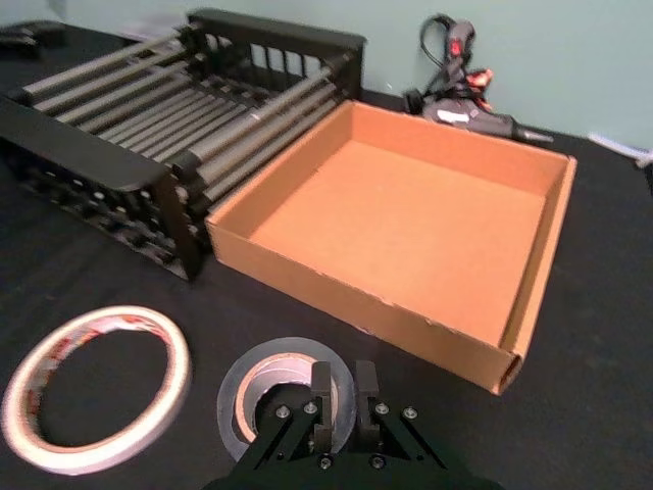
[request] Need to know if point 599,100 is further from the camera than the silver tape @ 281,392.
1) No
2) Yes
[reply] 2) Yes
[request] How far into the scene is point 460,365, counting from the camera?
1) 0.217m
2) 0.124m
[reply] 1) 0.217m
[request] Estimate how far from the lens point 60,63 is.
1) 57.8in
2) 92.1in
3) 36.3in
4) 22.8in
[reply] 4) 22.8in
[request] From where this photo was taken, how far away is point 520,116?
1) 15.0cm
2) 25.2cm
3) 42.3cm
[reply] 3) 42.3cm
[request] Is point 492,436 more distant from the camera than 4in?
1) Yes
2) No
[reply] 1) Yes
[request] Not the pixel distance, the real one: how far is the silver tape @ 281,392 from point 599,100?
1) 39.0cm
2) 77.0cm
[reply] 1) 39.0cm
